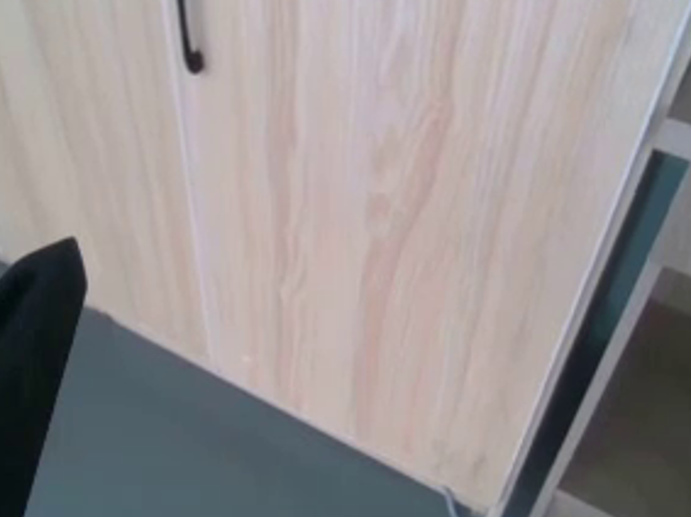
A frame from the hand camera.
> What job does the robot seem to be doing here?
Unclear, possibly approaching a cabinet
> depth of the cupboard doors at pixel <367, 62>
675 millimetres
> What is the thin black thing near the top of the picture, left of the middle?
It's a black handle.
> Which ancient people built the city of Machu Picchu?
The Inca
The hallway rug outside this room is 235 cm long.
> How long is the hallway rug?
The hallway rug is 235 cm long.
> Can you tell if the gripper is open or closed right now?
I can't tell, because only one dark finger-like shape is in view at the left edge.
